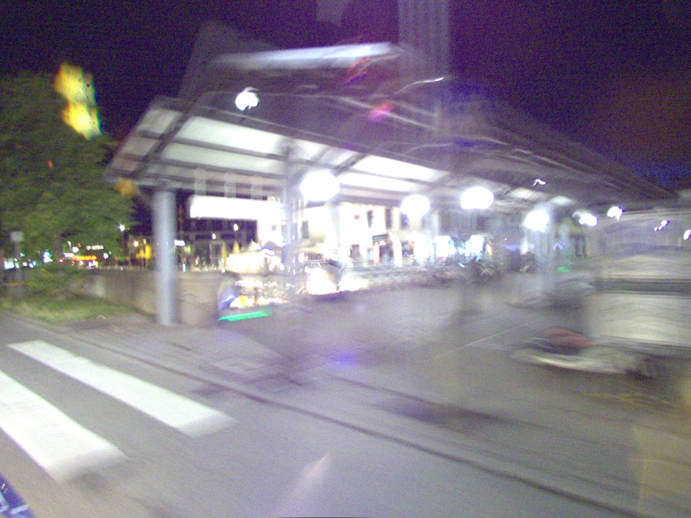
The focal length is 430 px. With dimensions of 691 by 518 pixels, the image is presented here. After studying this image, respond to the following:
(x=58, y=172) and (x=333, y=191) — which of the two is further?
(x=333, y=191)

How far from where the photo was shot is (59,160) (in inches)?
450

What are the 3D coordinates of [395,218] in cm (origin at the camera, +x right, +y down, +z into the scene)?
(465, -371, 4046)

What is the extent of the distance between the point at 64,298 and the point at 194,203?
5191mm

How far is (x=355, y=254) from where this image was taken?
4805cm

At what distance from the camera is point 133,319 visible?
9255 mm

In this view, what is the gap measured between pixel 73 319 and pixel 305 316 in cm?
501

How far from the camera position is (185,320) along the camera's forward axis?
8.88 meters

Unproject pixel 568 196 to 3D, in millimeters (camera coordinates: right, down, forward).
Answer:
(13834, -3763, 27352)

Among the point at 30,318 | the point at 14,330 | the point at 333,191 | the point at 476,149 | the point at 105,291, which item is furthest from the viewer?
the point at 333,191

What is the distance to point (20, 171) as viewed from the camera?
13326 millimetres

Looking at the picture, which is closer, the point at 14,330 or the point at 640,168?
the point at 640,168

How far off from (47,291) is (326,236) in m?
31.4

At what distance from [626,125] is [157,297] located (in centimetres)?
938

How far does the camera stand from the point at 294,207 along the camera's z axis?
19.9ft

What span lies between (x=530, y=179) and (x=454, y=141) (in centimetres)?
1766

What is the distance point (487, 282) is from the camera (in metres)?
16.5

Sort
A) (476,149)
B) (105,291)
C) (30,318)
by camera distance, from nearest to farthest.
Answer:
(476,149), (30,318), (105,291)

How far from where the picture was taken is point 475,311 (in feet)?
32.0

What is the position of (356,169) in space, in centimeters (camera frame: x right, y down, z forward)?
(36, -275, 1374)

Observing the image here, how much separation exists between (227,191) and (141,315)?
3.75 m

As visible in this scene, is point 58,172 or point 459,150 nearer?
point 459,150

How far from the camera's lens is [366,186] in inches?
601
